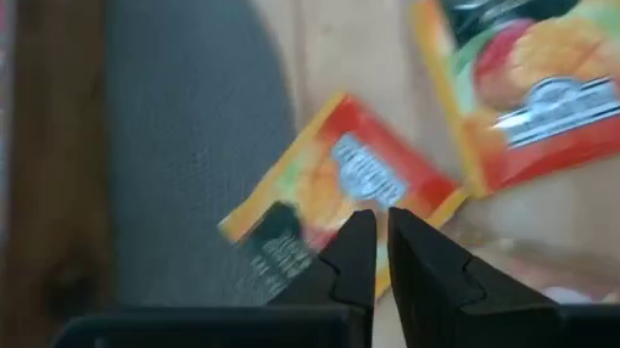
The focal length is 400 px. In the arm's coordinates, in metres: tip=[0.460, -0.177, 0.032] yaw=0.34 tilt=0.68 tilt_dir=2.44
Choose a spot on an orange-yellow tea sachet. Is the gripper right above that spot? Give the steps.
Orange-yellow tea sachet: pixel (338, 201)
Going straight down, the gripper lands at: (403, 222)
Gap right in the picture ≈ -0.025 m
Gap up in the picture ≈ 0.009 m
Picture right, in the arm's axes = (cos(yaw), sin(yaw)) = (cos(0.34), sin(0.34)) = (0.943, 0.333)
Picture up, in the arm's axes = (-sin(yaw), cos(yaw)) = (-0.333, 0.943)
Move = gap right * picture right + gap up * picture up = -0.025 * (0.943, 0.333) + 0.009 * (-0.333, 0.943) = (-0.027, 0.000) m
Target = tip + move = (0.460, -0.177) + (-0.027, 0.000) = (0.433, -0.177) m
Length of the move = sqrt((-0.027)^2 + 0.000^2) = 0.027 m
Lined up (within 0.02 m)? 0.027 >= 0.02, so no
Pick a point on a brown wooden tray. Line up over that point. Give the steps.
Brown wooden tray: pixel (59, 134)
Going straight down, the gripper lands at: (403, 222)
Gap right in the picture ≈ -0.169 m
Gap up in the picture ≈ 0.046 m
Picture right, in the arm's axes = (cos(yaw), sin(yaw)) = (cos(0.34), sin(0.34)) = (0.943, 0.333)
Picture up, in the arm's axes = (-sin(yaw), cos(yaw)) = (-0.333, 0.943)
Move = gap right * picture right + gap up * picture up = -0.169 * (0.943, 0.333) + 0.046 * (-0.333, 0.943) = (-0.175, -0.013) m
Target = tip + move = (0.460, -0.177) + (-0.175, -0.013) = (0.285, -0.190) m
Length of the move = sqrt((-0.175)^2 + (-0.013)^2) = 0.175 m
Lined up before moving (within 0.02 m)? 0.175 >= 0.02, so no
